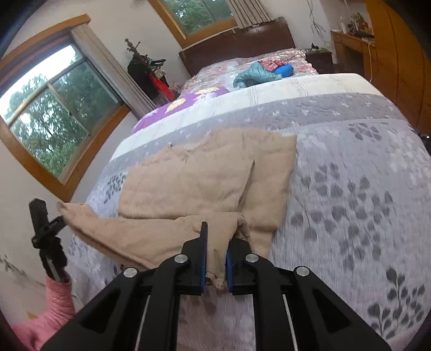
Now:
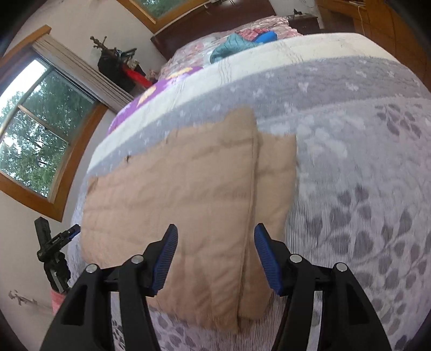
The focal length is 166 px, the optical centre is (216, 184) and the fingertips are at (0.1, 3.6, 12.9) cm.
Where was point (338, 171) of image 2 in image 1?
[320, 156]
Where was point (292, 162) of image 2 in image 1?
[293, 148]
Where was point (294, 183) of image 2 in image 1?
[294, 161]
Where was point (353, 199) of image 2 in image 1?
[328, 169]
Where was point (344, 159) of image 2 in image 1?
[324, 151]
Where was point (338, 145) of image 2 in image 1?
[321, 144]
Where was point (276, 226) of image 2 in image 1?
[282, 182]
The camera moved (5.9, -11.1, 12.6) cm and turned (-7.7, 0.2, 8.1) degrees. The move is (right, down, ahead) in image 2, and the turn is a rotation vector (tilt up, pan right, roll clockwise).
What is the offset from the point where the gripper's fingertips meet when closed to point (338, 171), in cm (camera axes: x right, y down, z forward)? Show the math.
Same point in image 1: (320, 156)
Lens distortion: too large to triangulate
Estimated depth ≈ 15.3 cm
Right of the camera ≈ 14.0 cm
Down from the camera ≈ -1.5 cm
From the fingertips = (right, down, depth) − fingertips = (14.0, -1.5, 15.3) − (0.1, 3.6, 12.9) = (13.9, -5.1, 2.4) cm
Would closing now pinch that exact spot? no
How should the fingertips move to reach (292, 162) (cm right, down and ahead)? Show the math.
Same point in image 1: (293, 148)
Lens distortion: too large to triangulate
Estimated depth ≈ 17.2 cm
Right of the camera ≈ 8.5 cm
Down from the camera ≈ -2.5 cm
From the fingertips = (right, down, depth) − fingertips = (8.5, -2.5, 17.2) − (0.1, 3.6, 12.9) = (8.4, -6.1, 4.3) cm
Would closing now pinch that exact spot? no
